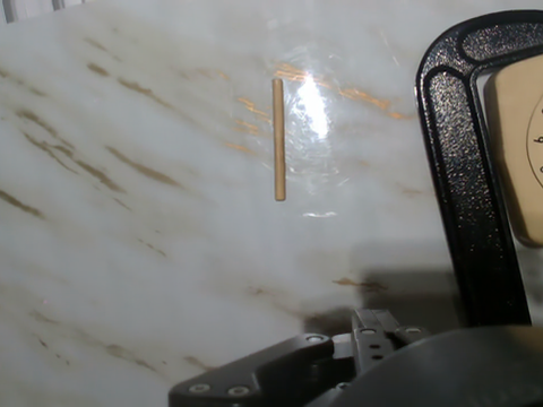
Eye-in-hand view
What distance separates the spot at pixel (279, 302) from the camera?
approximately 0.438 metres
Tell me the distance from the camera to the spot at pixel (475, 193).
approximately 0.413 metres
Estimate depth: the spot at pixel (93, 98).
approximately 0.445 metres
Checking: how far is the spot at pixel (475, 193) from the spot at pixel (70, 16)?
approximately 0.372 metres
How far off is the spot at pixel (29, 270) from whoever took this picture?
approximately 0.455 metres
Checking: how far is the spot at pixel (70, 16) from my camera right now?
approximately 0.445 metres
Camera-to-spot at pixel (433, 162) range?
approximately 0.415 metres
